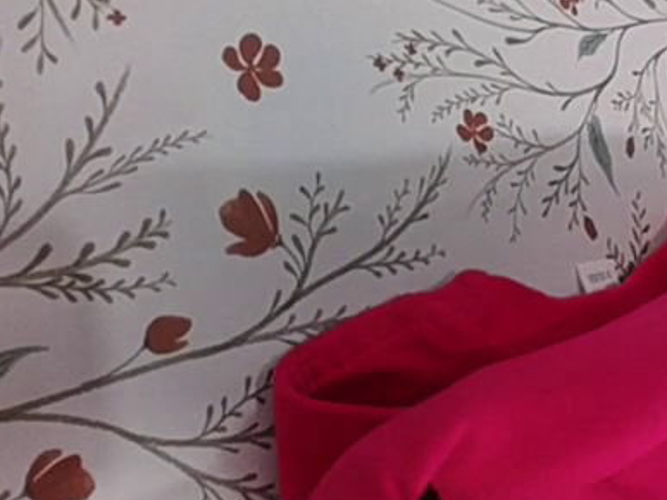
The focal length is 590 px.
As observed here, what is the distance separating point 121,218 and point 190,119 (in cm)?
2.8

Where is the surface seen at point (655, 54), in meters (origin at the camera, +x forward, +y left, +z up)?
(0.245, -0.156, 0.095)

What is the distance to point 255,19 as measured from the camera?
143mm

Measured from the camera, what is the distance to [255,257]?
13.8cm

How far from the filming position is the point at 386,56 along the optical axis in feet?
0.53

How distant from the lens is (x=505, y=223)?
18.0cm

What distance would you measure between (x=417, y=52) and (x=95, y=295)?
0.11m

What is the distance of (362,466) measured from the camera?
0.301 ft

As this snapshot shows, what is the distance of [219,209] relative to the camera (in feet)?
0.44

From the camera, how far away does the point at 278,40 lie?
145 millimetres

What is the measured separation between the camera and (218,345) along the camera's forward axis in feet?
0.43

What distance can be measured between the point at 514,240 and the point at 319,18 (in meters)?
0.09

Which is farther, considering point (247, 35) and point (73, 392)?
point (247, 35)

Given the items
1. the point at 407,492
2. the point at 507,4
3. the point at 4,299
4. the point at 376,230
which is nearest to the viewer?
the point at 407,492

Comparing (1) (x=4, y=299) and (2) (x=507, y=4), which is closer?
(1) (x=4, y=299)

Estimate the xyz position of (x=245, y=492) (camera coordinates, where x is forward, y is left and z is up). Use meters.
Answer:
(0.132, 0.022, -0.058)

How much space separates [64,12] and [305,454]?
0.12m

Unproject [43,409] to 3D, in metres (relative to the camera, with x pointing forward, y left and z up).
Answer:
(0.111, 0.061, -0.034)

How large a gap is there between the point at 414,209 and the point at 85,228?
88 mm

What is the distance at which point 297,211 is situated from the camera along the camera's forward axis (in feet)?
0.47

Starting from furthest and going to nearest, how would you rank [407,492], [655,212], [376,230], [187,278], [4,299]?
[655,212] > [376,230] > [187,278] > [4,299] > [407,492]

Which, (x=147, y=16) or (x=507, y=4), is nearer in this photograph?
(x=147, y=16)
